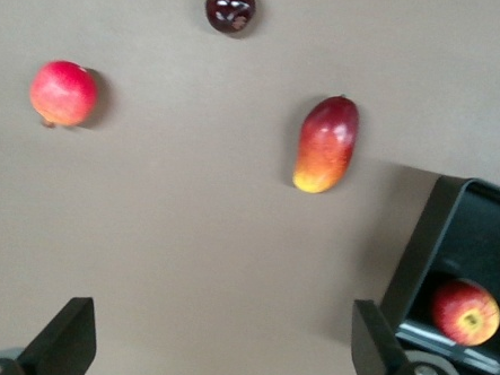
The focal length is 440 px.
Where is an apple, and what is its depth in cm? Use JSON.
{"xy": [466, 313], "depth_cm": 50.2}
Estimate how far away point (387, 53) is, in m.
0.55
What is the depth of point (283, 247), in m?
0.58
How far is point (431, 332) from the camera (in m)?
0.57
